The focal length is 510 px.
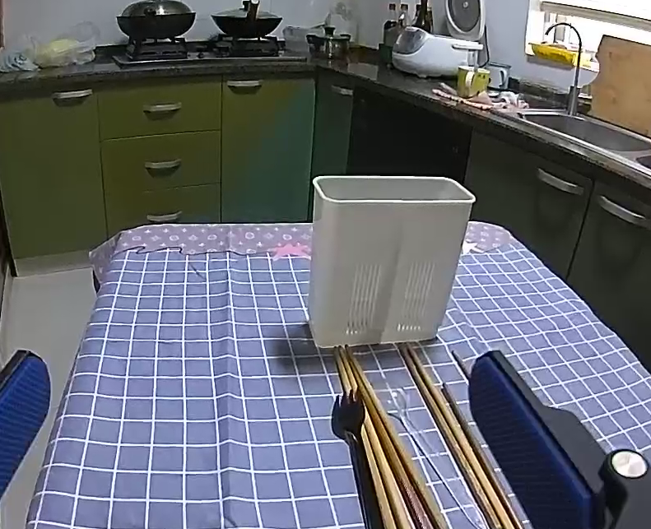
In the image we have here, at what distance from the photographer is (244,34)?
194.3 cm

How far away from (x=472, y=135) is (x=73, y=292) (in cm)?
150.1

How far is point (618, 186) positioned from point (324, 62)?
140.4cm

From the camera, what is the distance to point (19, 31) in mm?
1741

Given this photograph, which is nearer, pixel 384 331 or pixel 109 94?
pixel 384 331

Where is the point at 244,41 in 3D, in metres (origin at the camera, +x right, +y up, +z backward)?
(-0.328, 0.945, -1.985)

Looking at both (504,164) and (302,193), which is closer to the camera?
(504,164)

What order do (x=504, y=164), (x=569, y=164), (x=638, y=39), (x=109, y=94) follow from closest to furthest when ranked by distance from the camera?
(x=569, y=164), (x=504, y=164), (x=638, y=39), (x=109, y=94)

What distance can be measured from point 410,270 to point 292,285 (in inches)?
6.90

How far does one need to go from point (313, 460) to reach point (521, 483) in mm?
309

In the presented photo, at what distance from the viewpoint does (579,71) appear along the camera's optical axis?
1388 mm

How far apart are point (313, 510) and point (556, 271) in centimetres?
97.1

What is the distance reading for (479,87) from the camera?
1.381 m

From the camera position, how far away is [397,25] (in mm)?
1988

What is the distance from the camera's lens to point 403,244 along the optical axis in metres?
0.457

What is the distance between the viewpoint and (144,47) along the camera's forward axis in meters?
1.817

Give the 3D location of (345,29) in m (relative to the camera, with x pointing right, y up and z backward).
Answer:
(0.126, 1.194, -2.396)

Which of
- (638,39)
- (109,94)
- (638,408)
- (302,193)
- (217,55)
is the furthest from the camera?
(302,193)

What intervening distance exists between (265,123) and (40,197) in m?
0.934

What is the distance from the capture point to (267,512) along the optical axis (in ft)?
1.077

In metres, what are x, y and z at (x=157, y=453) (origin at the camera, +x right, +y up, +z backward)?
(-0.126, -0.151, -0.362)

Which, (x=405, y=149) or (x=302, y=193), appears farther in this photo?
(x=302, y=193)

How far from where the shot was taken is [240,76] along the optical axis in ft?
5.982
